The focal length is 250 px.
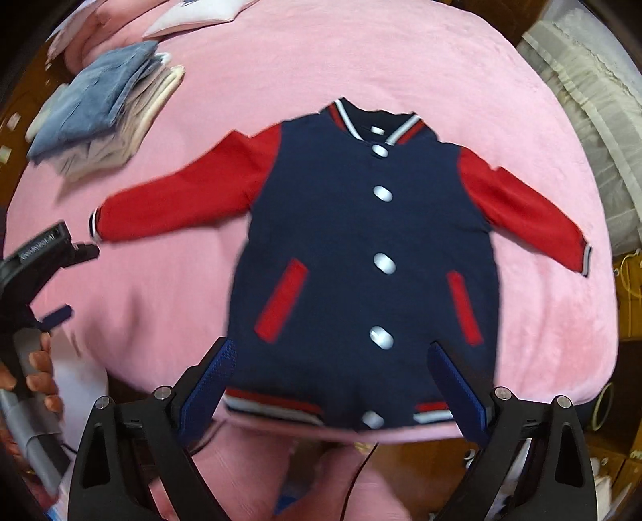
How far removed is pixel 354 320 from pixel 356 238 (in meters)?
0.119

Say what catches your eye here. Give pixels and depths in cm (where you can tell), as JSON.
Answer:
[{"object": "jacket", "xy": [361, 249], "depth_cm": 35.5}, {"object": "pink blanket", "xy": [401, 60]}]

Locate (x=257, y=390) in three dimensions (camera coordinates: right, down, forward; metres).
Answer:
(-0.092, 0.165, 0.299)

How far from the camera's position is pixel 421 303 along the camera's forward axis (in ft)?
1.109

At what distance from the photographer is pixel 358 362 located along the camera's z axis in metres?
0.312

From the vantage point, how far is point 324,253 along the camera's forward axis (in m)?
0.351

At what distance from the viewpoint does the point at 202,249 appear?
1.162 ft

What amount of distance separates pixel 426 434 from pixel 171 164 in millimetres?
665

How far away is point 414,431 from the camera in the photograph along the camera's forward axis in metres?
0.309

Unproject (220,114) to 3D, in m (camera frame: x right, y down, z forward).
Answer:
(-0.218, -0.325, 0.412)

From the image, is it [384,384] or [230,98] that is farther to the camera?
[230,98]

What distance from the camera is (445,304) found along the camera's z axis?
13.28 inches

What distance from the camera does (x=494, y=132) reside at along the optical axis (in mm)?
471

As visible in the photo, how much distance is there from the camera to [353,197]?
373mm

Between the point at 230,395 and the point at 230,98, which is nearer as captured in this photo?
the point at 230,395

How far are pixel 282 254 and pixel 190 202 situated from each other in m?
0.193

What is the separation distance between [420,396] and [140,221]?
21.42 inches
